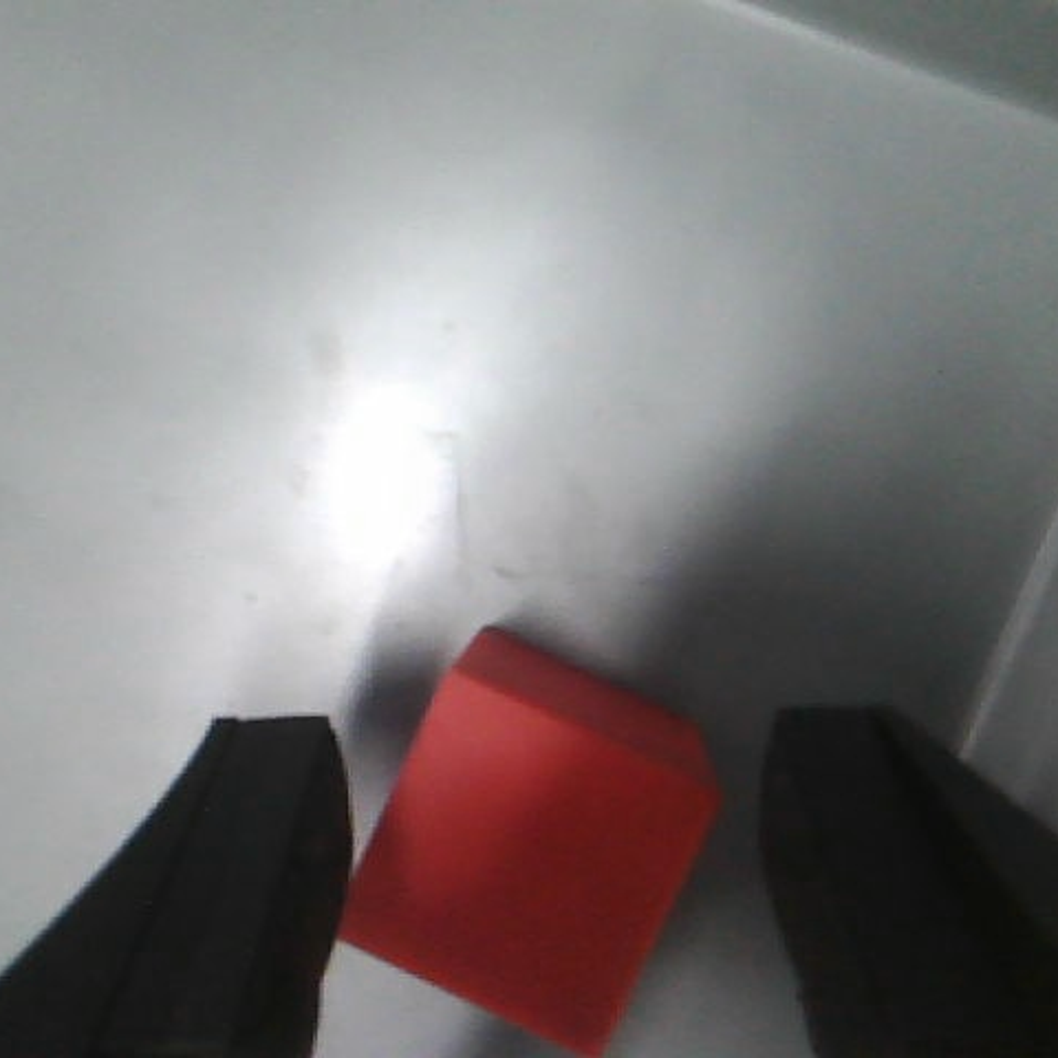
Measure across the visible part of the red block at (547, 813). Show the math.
Physical size ≈ 4.9 cm
Edge pixels: (459, 997), (611, 681)
Size in the image = √((611 − 459)² + (997 − 681)²) = 351 px
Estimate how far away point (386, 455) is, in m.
0.17
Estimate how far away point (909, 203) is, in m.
0.16
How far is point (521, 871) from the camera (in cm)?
13.0
